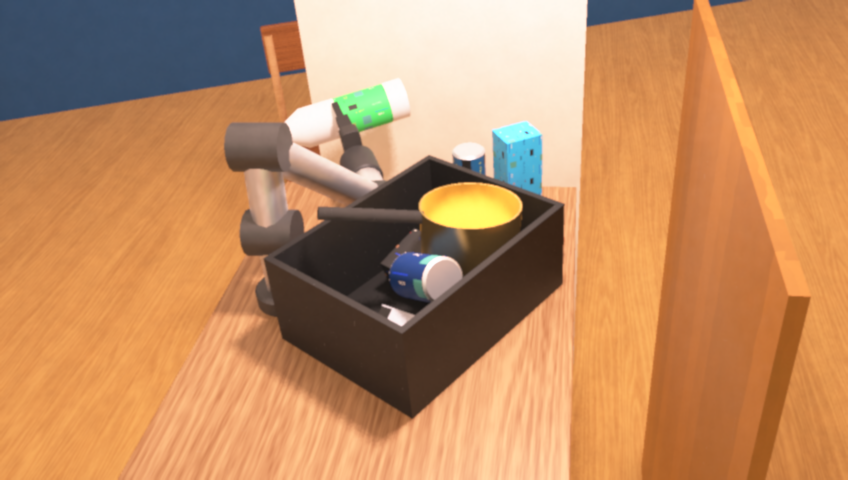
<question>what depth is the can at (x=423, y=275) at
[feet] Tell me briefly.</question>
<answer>4.1 feet or so.</answer>
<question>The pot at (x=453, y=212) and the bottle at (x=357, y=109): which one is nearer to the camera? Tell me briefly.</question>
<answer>I'd say the pot.</answer>
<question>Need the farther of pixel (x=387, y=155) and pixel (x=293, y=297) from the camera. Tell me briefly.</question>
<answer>That would be pixel (x=387, y=155).</answer>
